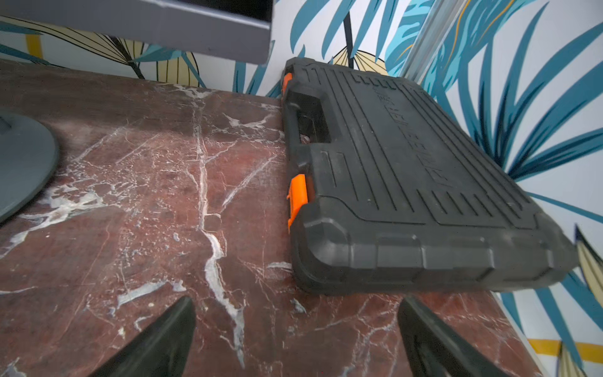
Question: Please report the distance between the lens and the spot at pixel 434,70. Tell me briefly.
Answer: The estimated depth of the spot at pixel 434,70 from the camera is 40.8 centimeters.

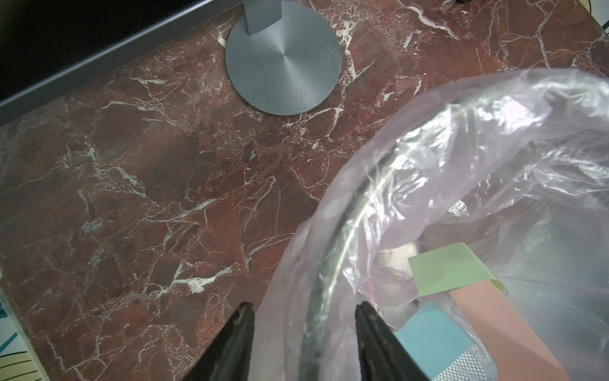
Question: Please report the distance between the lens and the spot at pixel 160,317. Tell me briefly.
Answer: The estimated depth of the spot at pixel 160,317 from the camera is 31.4 centimeters.

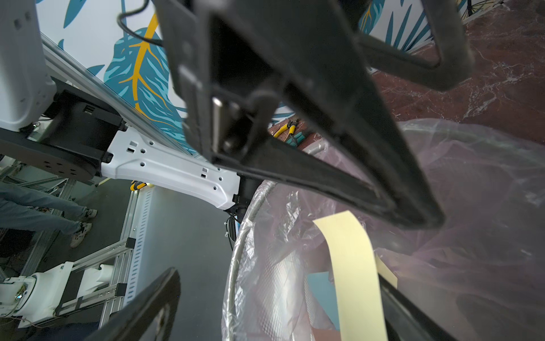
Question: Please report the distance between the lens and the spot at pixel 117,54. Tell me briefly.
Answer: The estimated depth of the spot at pixel 117,54 from the camera is 44.4 centimeters.

